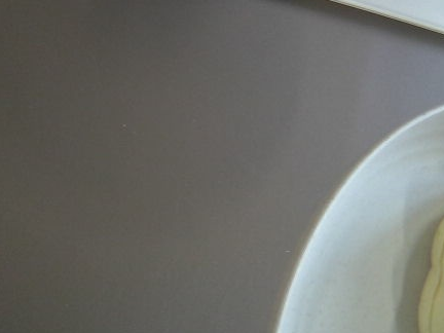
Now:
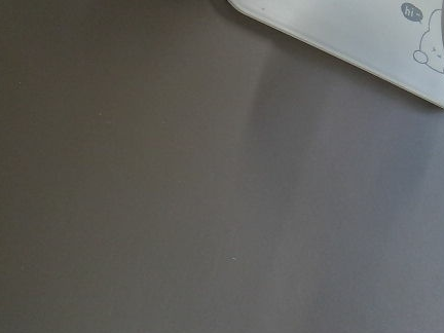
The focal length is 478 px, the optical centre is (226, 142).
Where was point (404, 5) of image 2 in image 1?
out of view
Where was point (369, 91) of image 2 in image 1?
[412, 44]
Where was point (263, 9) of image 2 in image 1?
out of view
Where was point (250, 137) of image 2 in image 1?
[290, 118]
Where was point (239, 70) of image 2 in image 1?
[270, 46]
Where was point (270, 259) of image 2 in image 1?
hidden
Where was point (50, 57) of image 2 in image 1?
[64, 69]
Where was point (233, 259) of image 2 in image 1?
[290, 248]
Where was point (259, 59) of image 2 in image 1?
[290, 29]
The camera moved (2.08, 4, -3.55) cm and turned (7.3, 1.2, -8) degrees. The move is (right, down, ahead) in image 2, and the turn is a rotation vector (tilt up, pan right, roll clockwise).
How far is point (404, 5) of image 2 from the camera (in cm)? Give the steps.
In image 1: out of view, so can't triangulate
Estimated depth ≈ 47.1 cm
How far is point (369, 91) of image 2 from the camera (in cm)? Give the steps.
In image 1: (412, 44)
Lens distortion: small
Without the rotation = (412, 44) rotated by (-7.3, -1.2, 8) degrees = (405, 132)
Disparity in y = 132 - 91 = 41 px
Pixels from centre = 132 - 142 = -10 px
Depth = (focal length × move down - pixels from centre × move ahead) / disparity = (478 × 4 - (-10) × (-3.55)) / 41 = (1912 - 35.5) / 41 = 1876.5 / 41 = 45.8 cm
